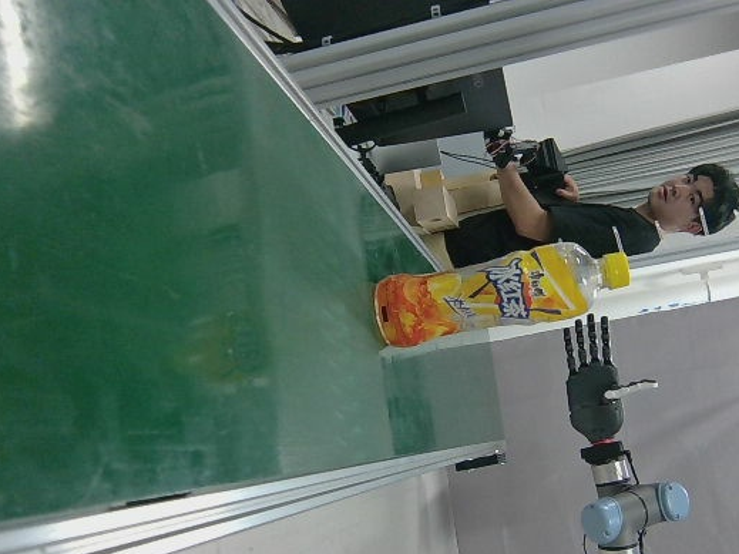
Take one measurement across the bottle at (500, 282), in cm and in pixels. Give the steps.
Physical size ≈ 5.5 cm
Edge pixels: (497, 260), (507, 322)
Size in pixels = √((507 − 497)² + (322 − 260)²) = 63 px
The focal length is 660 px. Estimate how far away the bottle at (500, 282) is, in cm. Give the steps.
Distance = focal length × physical size ÷ size in pixels = 660 × 5.5 ÷ 63 = 57.6 cm
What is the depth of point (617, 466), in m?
1.306
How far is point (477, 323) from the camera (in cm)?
57.0
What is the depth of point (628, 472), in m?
1.319
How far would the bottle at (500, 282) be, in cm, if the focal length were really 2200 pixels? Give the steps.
Distance = focal length × physical size ÷ size in pixels = 2200 × 5.5 ÷ 63 = 192.1 cm
